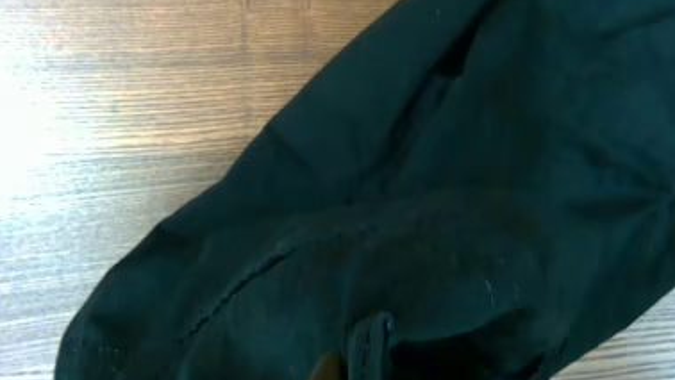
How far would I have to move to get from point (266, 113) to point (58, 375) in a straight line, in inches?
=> 7.3 inches.
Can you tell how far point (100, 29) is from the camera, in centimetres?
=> 33.7 centimetres.
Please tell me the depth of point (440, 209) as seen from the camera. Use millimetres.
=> 349 millimetres.
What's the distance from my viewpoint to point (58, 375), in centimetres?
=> 32.7 centimetres.
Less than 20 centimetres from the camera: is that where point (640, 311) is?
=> Nope.
